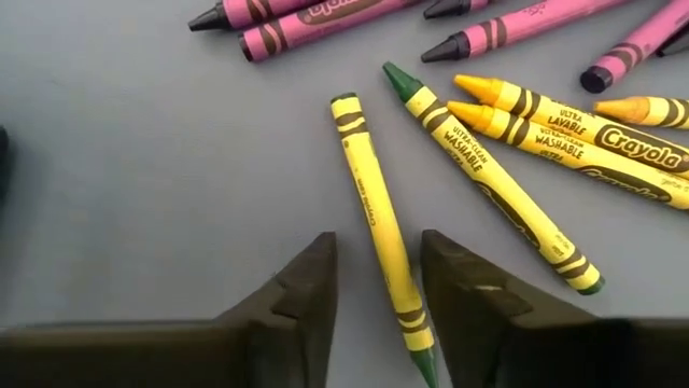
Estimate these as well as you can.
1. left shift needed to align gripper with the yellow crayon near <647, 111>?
No.
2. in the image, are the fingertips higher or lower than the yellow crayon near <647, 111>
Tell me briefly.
The fingertips are lower in the image.
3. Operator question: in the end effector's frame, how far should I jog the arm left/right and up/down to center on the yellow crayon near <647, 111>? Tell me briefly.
You'd move 8.0 cm to the right and 4.2 cm up.
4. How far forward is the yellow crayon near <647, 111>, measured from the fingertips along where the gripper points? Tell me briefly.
About 0.9 cm.
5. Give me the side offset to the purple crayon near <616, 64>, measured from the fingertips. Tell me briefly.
Should be 7.0 cm to the right.
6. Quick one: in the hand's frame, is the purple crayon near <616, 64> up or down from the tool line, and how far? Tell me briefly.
It's 5.5 cm up.
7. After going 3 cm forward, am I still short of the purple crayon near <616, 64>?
No.
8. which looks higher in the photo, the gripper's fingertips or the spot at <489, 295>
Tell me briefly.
In the photo, the gripper's fingertips appear higher than the spot at <489, 295>.
